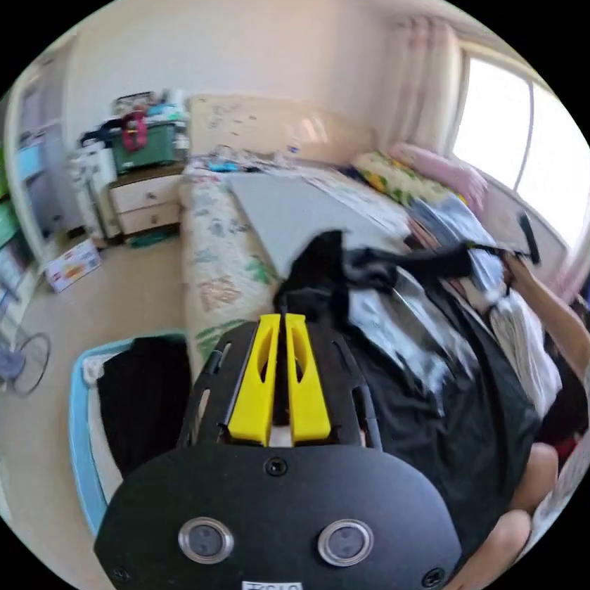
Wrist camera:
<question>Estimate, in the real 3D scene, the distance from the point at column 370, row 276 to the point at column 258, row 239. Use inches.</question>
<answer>12.2 in.</answer>
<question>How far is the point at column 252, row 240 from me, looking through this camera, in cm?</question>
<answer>52.4 cm.</answer>
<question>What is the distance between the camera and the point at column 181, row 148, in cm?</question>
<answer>124.1 cm.</answer>
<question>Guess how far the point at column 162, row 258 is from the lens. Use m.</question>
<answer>1.210 m.</answer>
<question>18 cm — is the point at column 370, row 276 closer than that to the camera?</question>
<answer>No.</answer>
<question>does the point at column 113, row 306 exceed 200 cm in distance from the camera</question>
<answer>No.</answer>
